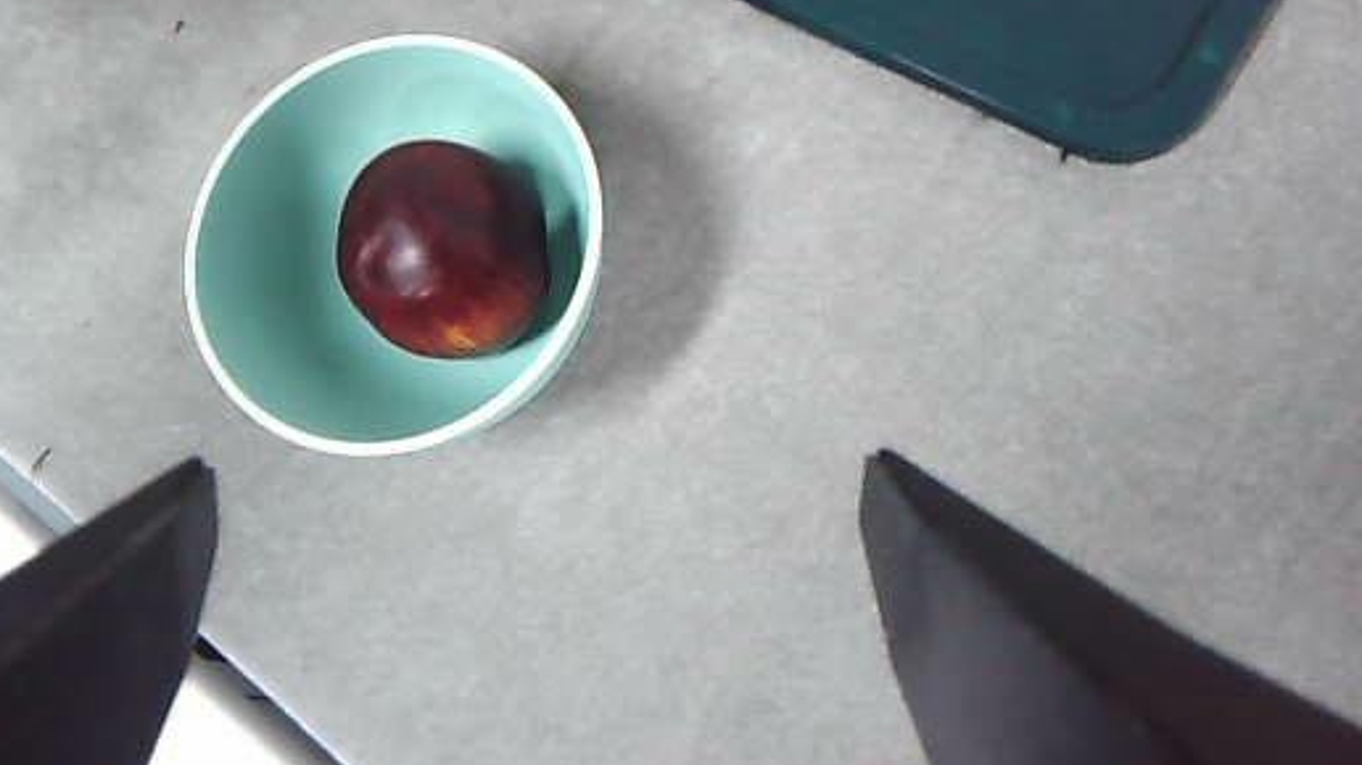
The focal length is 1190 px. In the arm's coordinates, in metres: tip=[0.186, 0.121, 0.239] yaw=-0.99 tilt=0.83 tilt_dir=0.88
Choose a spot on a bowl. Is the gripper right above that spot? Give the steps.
Bowl: at (286, 341)
Going straight down, the gripper lands at: (786, 637)
Offset right in the image ≈ -0.132 m
Offset up in the image ≈ 0.077 m
Image right, in the arm's axes = (cos(yaw), sin(yaw)) = (cos(-0.99), sin(-0.99)) = (0.549, -0.836)
Image up, in the arm's axes = (-sin(yaw), cos(yaw)) = (0.836, 0.549)
Move = offset right × image right + offset up × image up = -0.132 × (0.549, -0.836) + 0.077 × (0.836, 0.549) = (-0.008, 0.153) m
Goal = tip + move = (0.186, 0.121) + (-0.008, 0.153) = (0.178, 0.274) m
Distance to move = √((-0.008)² + 0.153²) = 0.153 m
Lined up (within 0.02 m)? 0.153 ≥ 0.02, so no
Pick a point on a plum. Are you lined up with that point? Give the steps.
Plum: at (444, 270)
Going straight down, the gripper lands at: (786, 637)
Offset right in the image ≈ -0.076 m
Offset up in the image ≈ 0.087 m
Image right, in the arm's axes = (cos(yaw), sin(yaw)) = (cos(-0.99), sin(-0.99)) = (0.549, -0.836)
Image up, in the arm's axes = (-sin(yaw), cos(yaw)) = (0.836, 0.549)
Move = offset right × image right + offset up × image up = -0.076 × (0.549, -0.836) + 0.087 × (0.836, 0.549) = (0.031, 0.111) m
Goal = tip + move = (0.186, 0.121) + (0.031, 0.111) = (0.217, 0.232) m
Distance to move = √(0.031² + 0.111²) = 0.115 m
Lined up (within 0.02 m)? 0.115 ≥ 0.02, so no
